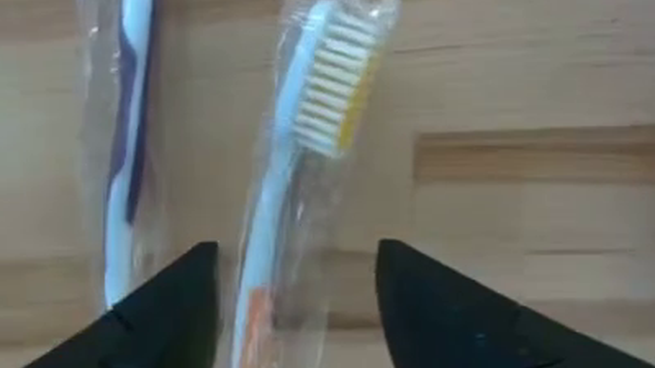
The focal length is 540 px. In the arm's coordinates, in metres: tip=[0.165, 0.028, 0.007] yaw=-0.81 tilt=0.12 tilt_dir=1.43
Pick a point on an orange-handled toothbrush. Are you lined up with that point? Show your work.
Orange-handled toothbrush: at (274, 213)
Where the gripper would land: (310, 238)
Gap right in the picture ≈ -0.008 m
Gap up in the picture ≈ 0.006 m
Picture right, in the arm's axes = (cos(yaw), sin(yaw)) = (cos(-0.81), sin(-0.81)) = (0.689, -0.724)
Picture up, in the arm's axes = (-sin(yaw), cos(yaw)) = (0.724, 0.689)
Move = gap right × picture right + gap up × picture up = -0.008 × (0.689, -0.724) + 0.006 × (0.724, 0.689) = (-0.001, 0.010) m
Goal = tip + move = (0.165, 0.028) + (-0.001, 0.010) = (0.164, 0.038) m
Length of the move = √((-0.001)² + 0.010²) = 0.010 m
Lined up (within 0.02 m)? 0.010 < 0.02, so yes
